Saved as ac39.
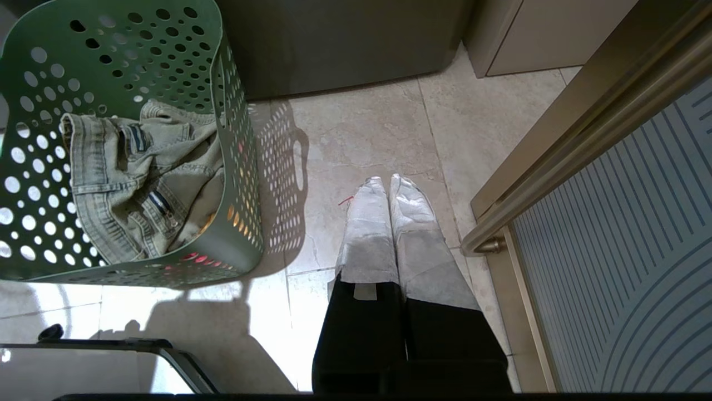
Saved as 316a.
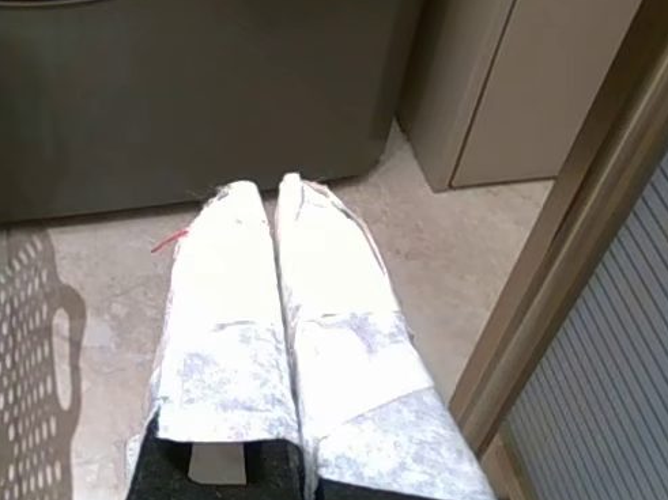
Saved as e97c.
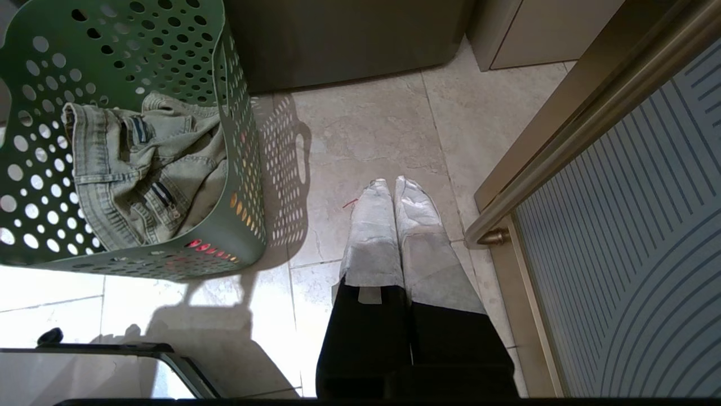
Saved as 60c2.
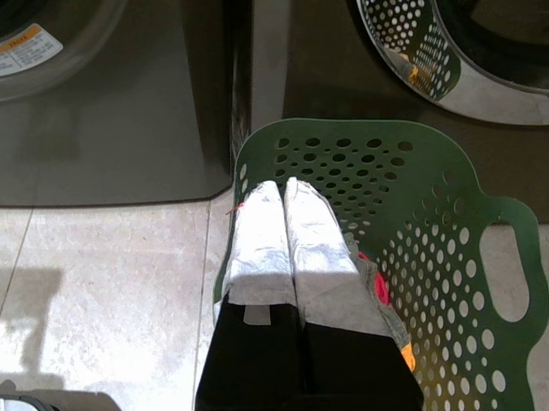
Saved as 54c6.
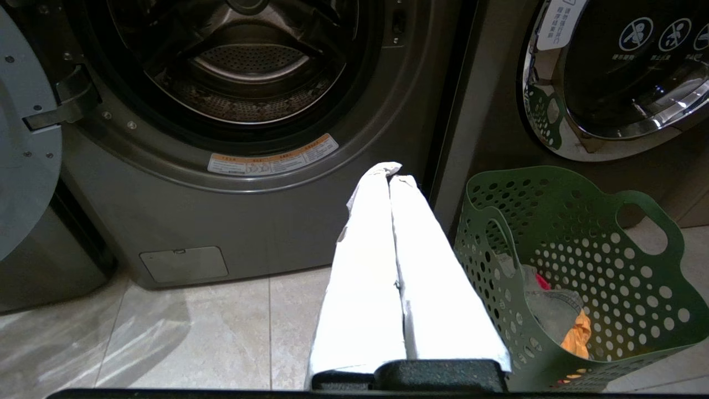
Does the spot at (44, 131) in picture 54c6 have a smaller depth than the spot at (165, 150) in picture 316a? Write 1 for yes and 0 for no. 1
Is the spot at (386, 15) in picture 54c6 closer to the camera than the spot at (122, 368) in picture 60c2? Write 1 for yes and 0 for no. 1
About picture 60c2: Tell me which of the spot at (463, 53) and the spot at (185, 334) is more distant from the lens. spot at (185, 334)
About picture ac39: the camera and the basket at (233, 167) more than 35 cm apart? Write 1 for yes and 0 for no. 1
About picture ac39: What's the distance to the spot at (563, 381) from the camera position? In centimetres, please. 48.0
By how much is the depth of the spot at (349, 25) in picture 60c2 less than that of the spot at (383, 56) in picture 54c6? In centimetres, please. 16.3
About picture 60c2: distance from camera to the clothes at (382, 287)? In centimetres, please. 65.1
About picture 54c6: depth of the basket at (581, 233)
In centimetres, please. 72.4
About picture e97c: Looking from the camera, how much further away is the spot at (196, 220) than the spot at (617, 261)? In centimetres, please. 21.7
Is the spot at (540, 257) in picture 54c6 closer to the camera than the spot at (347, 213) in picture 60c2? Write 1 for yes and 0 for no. 0
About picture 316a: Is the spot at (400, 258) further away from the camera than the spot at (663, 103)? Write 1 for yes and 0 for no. 1
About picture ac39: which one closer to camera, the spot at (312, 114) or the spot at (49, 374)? spot at (49, 374)
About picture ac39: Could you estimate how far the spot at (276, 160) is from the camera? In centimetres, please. 73.1
